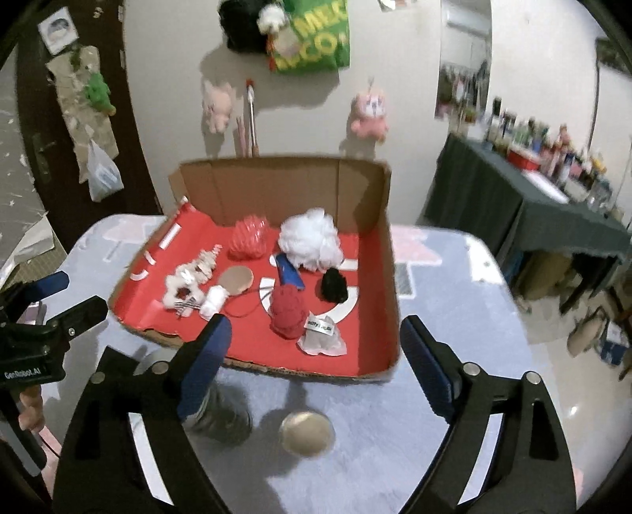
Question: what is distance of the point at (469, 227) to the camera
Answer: 84.0cm

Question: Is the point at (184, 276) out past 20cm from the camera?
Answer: yes

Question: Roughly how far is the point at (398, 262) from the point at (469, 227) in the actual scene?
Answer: 69.6cm

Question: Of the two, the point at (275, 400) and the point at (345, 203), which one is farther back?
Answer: the point at (345, 203)

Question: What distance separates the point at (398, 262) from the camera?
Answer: 36.8cm

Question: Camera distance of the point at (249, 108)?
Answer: 100.7cm

